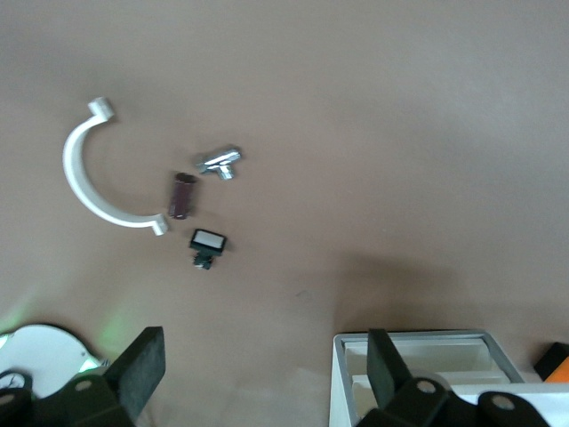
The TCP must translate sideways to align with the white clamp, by 28.2 cm left.
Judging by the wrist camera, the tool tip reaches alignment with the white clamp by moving up.
